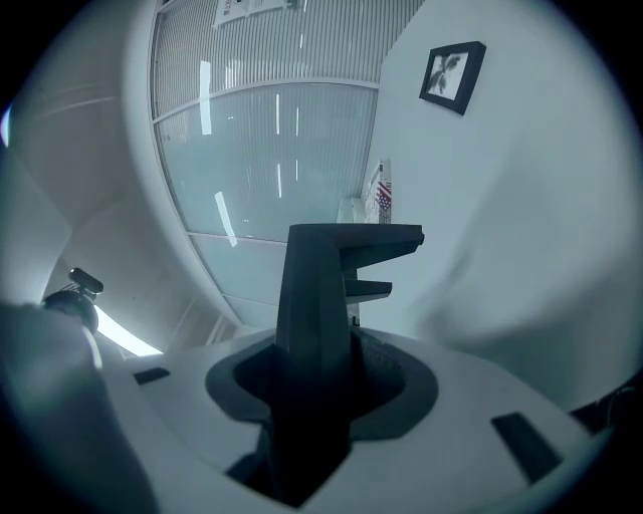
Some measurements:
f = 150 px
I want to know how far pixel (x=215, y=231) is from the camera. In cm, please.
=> I'd estimate 125.3 cm.
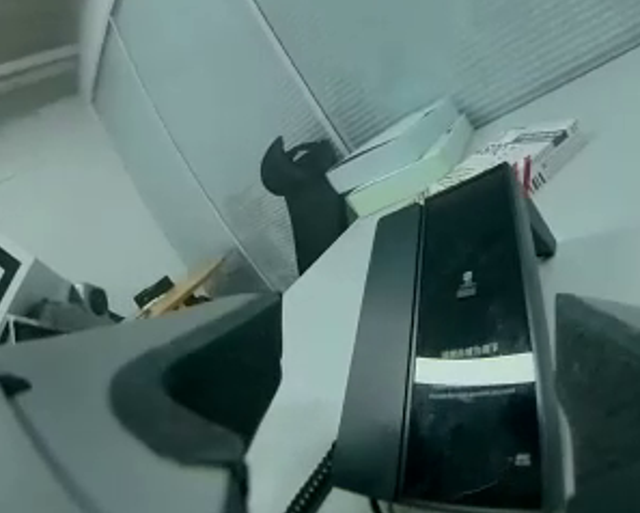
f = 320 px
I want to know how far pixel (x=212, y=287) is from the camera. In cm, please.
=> I'd estimate 271.5 cm.
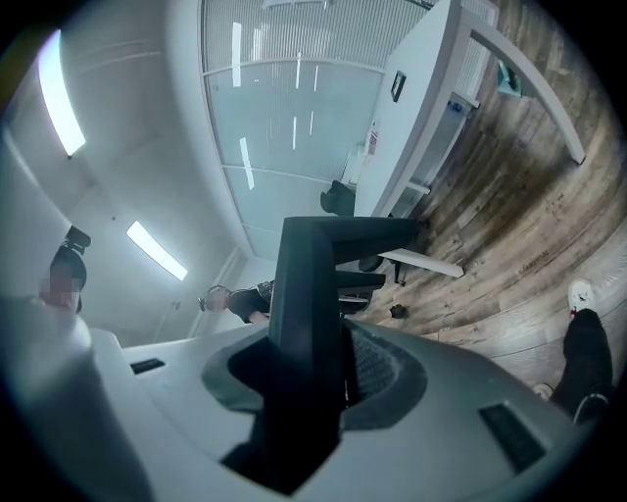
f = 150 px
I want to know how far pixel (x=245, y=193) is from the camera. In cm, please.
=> I'd estimate 192.2 cm.
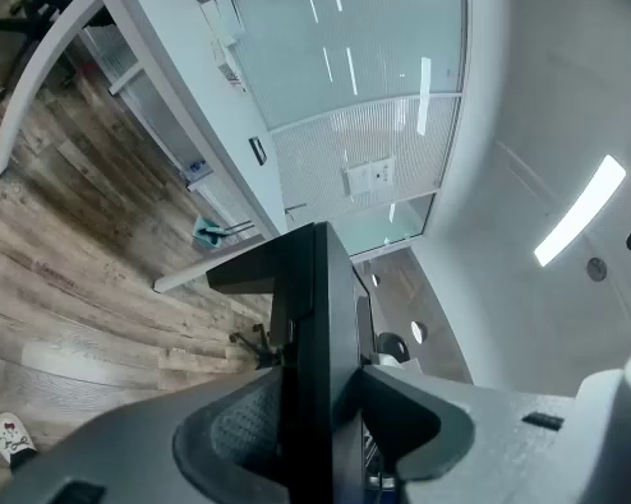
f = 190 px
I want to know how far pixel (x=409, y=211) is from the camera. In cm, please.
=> I'd estimate 242.2 cm.
